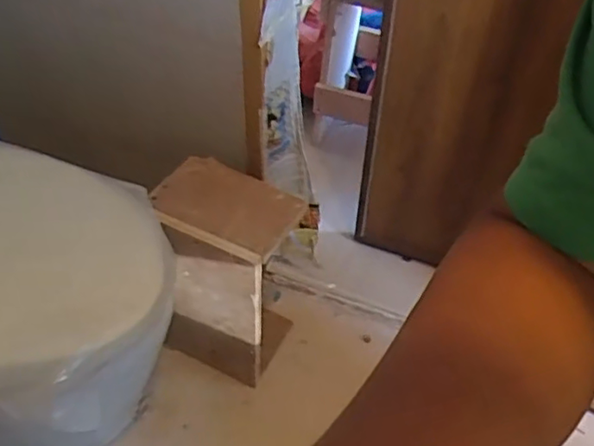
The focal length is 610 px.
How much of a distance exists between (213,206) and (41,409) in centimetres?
38.5

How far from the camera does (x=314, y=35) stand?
172.9 cm

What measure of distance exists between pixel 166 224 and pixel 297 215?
0.701ft

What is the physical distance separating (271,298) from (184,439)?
35.7 centimetres

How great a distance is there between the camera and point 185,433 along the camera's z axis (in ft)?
3.72

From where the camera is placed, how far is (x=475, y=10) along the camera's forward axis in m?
0.95

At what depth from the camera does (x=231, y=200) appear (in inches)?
39.06

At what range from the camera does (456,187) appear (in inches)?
49.31

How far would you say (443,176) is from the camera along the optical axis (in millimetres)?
1234

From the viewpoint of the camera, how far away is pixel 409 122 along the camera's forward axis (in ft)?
3.71

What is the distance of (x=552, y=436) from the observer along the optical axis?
0.26 metres

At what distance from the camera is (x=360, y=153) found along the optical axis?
1775 mm

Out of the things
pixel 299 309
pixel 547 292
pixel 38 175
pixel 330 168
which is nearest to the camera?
pixel 547 292

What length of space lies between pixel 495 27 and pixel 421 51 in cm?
12.3

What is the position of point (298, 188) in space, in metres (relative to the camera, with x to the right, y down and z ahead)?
(0.003, -0.071, 1.266)

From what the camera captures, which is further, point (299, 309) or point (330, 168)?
point (330, 168)

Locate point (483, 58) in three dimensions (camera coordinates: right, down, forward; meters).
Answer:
(0.319, -0.280, 1.027)

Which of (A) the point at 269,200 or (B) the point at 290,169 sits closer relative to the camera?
(A) the point at 269,200

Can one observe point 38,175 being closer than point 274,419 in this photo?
Yes

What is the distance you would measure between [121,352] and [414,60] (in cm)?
65.6

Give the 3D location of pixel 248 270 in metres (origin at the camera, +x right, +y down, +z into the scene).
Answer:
(-0.075, 0.073, 0.945)

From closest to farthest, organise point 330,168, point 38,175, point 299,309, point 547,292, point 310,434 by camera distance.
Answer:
1. point 547,292
2. point 38,175
3. point 310,434
4. point 299,309
5. point 330,168

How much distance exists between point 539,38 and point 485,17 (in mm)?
136
